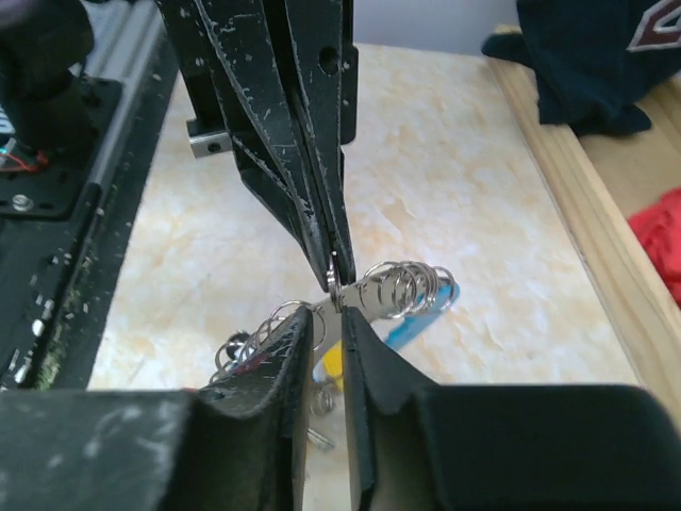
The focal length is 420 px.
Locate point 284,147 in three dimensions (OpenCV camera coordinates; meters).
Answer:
(-0.019, -0.039, 0.144)

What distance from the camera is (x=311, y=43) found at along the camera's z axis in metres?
0.138

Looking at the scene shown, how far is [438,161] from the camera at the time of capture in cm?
47.2

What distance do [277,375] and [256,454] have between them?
0.114 feet

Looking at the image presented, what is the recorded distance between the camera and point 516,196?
45.6cm

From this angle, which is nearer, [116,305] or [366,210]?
[116,305]

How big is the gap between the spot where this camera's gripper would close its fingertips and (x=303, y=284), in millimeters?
206

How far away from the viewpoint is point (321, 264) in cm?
15.3

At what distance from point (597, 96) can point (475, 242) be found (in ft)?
0.680

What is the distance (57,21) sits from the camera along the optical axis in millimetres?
306

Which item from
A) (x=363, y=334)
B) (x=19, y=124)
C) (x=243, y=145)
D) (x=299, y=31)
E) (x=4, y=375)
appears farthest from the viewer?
(x=19, y=124)

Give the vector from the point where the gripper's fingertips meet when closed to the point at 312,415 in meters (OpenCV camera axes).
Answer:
(-0.016, 0.090, 0.144)

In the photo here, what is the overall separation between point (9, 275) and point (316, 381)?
0.250 metres

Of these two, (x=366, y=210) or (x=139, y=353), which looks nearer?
(x=139, y=353)

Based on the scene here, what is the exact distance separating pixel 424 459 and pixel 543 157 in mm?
511

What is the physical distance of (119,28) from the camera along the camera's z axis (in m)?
0.534

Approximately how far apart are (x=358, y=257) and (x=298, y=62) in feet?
0.819

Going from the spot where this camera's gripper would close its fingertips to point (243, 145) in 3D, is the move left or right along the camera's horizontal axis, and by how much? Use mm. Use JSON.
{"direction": "left", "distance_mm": 37}

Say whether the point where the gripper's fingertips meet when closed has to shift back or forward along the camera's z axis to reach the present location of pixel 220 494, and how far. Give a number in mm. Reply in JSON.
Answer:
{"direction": "back", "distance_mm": 109}

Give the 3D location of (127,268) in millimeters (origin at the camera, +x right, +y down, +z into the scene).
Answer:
(-174, 8, 338)

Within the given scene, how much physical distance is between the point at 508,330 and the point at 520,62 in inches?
14.34

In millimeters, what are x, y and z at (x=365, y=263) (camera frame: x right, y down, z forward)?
(23, 4, 375)

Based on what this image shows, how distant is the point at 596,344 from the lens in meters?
0.359

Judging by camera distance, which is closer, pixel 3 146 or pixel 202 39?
pixel 202 39

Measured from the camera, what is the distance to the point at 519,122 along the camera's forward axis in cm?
52.9

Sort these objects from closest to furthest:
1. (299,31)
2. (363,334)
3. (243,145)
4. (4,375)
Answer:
1. (363,334)
2. (299,31)
3. (243,145)
4. (4,375)

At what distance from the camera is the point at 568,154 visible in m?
0.436
